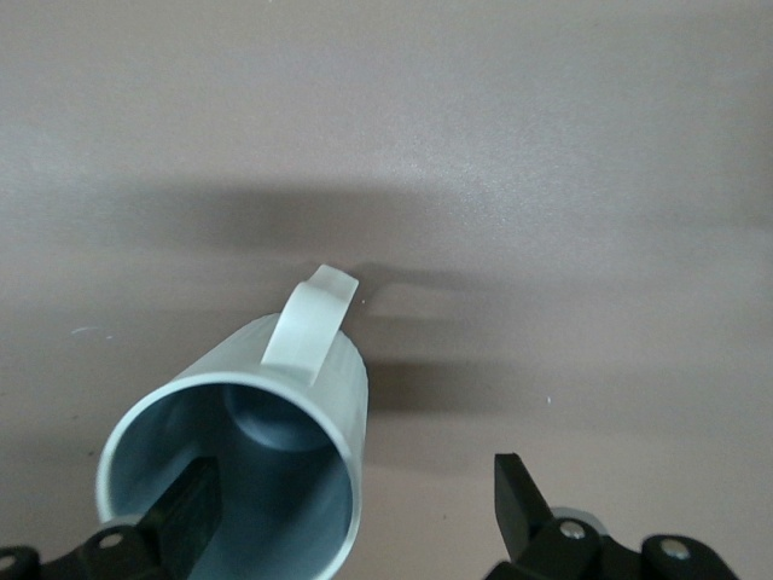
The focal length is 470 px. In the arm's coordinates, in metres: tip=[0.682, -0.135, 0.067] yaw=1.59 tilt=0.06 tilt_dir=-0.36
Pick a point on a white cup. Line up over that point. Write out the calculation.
White cup: pixel (272, 404)
Where the gripper would land: (358, 462)
Offset right in the image ≈ -0.049 m
Offset up in the image ≈ -0.007 m, after correcting for the viewing angle (in raw pixels, the point is above the landing spot)
Image right, in the arm's axes = (cos(yaw), sin(yaw)) = (cos(1.59), sin(1.59)) = (-0.019, 1.000)
Image up, in the arm's axes = (-sin(yaw), cos(yaw)) = (-1.000, -0.019)
Move = offset right × image right + offset up × image up = -0.049 × (-0.019, 1.000) + (-0.007) × (-1.000, -0.019) = (0.008, -0.049) m
Goal = tip + move = (0.682, -0.135) + (0.008, -0.049) = (0.690, -0.184) m
Length of the move = √(0.008² + (-0.049)²) = 0.050 m
Lined up to begin with (within 0.02 m)? 0.050 ≥ 0.02, so no
